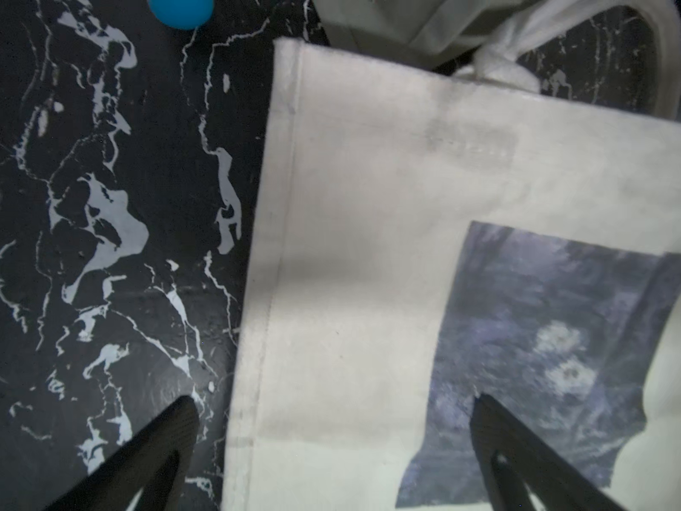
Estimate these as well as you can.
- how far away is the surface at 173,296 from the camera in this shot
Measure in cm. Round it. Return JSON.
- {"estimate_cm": 15}
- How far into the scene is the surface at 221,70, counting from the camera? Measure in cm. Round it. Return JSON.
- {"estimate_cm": 14}
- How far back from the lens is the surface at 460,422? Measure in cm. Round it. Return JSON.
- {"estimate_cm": 17}
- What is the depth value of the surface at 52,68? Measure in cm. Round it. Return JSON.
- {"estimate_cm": 12}
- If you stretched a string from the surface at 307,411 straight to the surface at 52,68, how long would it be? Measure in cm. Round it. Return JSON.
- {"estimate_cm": 20}
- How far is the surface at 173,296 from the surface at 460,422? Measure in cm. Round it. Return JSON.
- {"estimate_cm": 17}
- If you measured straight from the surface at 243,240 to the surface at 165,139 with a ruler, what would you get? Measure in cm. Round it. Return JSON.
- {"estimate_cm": 6}
